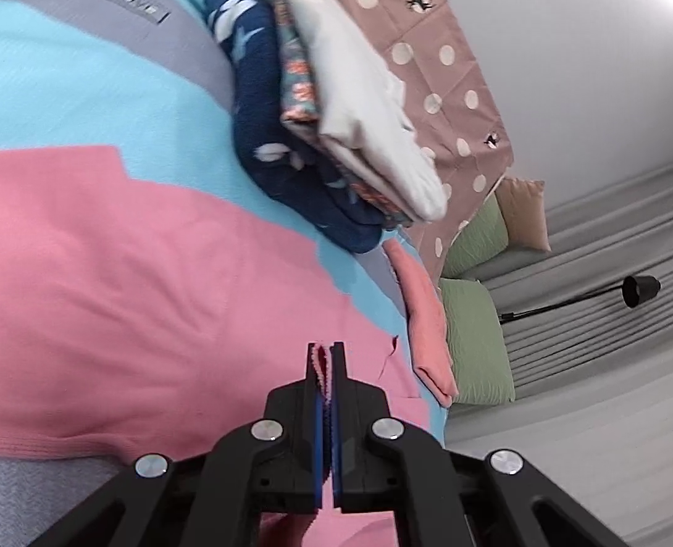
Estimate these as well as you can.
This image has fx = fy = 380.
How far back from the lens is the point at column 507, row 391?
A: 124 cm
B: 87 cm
A
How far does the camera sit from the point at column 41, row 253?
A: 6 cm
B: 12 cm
B
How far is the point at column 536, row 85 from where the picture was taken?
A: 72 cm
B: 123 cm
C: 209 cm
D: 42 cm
B
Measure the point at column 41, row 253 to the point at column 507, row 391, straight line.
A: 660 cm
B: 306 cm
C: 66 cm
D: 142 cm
D
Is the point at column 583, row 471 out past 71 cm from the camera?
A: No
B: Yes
B
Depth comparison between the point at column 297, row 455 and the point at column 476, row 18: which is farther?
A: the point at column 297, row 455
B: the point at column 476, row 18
B
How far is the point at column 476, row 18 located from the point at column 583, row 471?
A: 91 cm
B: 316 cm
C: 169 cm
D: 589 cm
C
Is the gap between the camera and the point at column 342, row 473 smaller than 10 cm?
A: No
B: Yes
B
